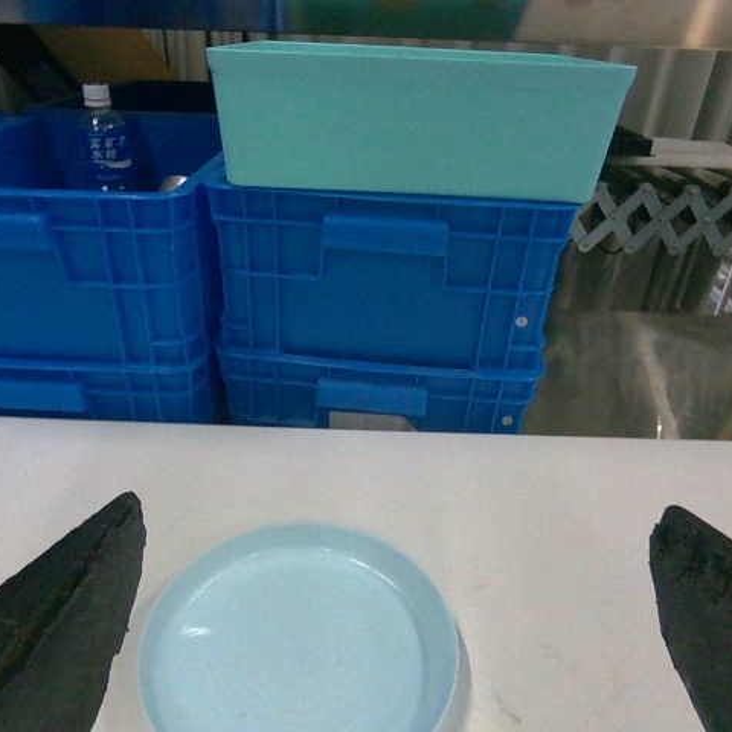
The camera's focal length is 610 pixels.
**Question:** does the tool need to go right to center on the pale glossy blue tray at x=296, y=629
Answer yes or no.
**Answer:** no

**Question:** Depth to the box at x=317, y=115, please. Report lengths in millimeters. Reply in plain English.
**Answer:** It's roughly 462 millimeters from the lens.

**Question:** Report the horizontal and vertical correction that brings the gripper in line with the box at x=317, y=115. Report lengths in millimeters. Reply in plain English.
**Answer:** I'd say 33 millimeters to the left and 11 millimeters up.

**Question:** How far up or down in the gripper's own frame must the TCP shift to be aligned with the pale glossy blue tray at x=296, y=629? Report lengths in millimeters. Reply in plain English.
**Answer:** For the arm to point straight at the pale glossy blue tray at x=296, y=629, its up/down shift in the gripper's own frame is 255 millimeters down.

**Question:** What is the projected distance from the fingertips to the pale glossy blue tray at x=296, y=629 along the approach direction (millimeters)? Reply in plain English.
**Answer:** 173 millimeters or so.

